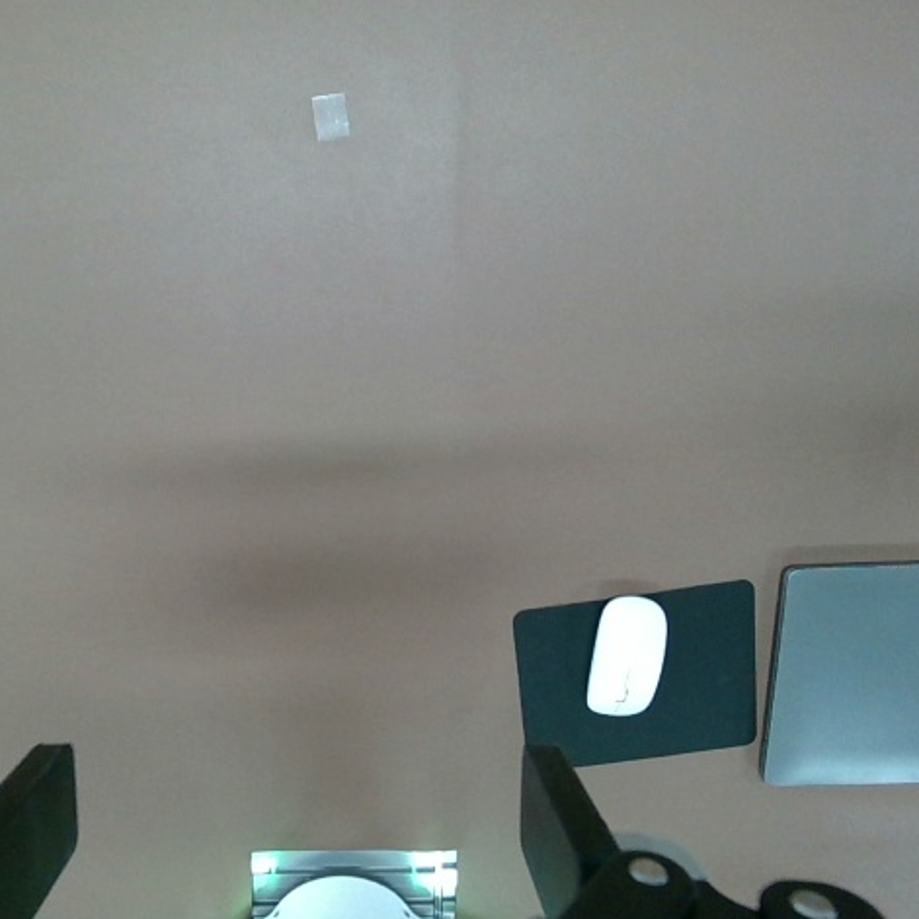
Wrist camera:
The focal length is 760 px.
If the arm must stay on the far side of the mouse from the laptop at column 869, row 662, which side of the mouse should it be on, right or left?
left
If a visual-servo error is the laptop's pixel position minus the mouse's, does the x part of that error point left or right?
right
